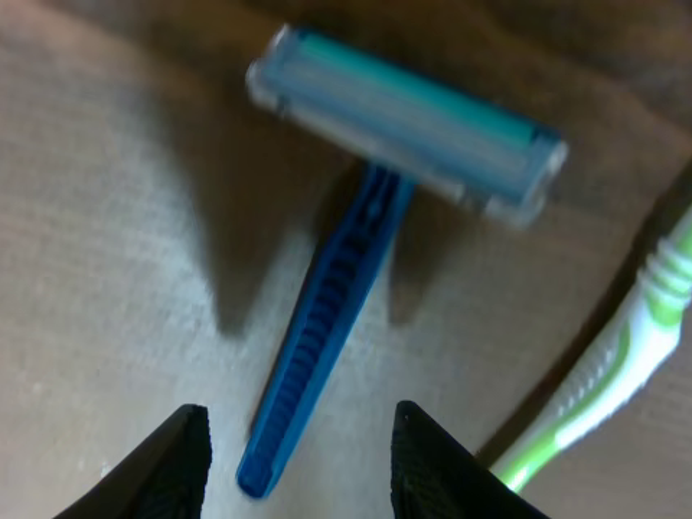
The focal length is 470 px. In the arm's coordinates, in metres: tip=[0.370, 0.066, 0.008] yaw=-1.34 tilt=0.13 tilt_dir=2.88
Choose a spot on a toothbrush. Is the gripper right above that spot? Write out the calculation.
Toothbrush: pixel (635, 343)
Spot straight below the gripper: (287, 373)
Error right in the image ~ 0.067 m
Error up in the image ~ 0.020 m
Image right, in the arm's axes = (cos(yaw), sin(yaw)) = (cos(-1.34), sin(-1.34)) = (0.229, -0.973)
Image up, in the arm's axes = (-sin(yaw), cos(yaw)) = (0.973, 0.229)
Move = error right * image right + error up * image up = 0.067 * (0.229, -0.973) + 0.020 * (0.973, 0.229) = (0.035, -0.061) m
Goal = tip + move = (0.370, 0.066) + (0.035, -0.061) = (0.405, 0.005) m
Distance to move = sqrt(0.035**2 + (-0.061)**2) = 0.070 m
Lined up (within 0.02 m)? 0.070 >= 0.02, so no
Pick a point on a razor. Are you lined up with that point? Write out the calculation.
Razor: pixel (438, 142)
Spot straight below the gripper: (287, 373)
Error right in the image ~ 0.021 m
Error up in the image ~ 0.060 m
Image right, in the arm's axes = (cos(yaw), sin(yaw)) = (cos(-1.34), sin(-1.34)) = (0.229, -0.973)
Image up, in the arm's axes = (-sin(yaw), cos(yaw)) = (0.973, 0.229)
Move = error right * image right + error up * image up = 0.021 * (0.229, -0.973) + 0.060 * (0.973, 0.229) = (0.063, -0.007) m
Goal = tip + move = (0.370, 0.066) + (0.063, -0.007) = (0.433, 0.059) m
Distance to move = sqrt(0.063**2 + (-0.007)**2) = 0.063 m
Lined up (within 0.02 m)? 0.063 >= 0.02, so no
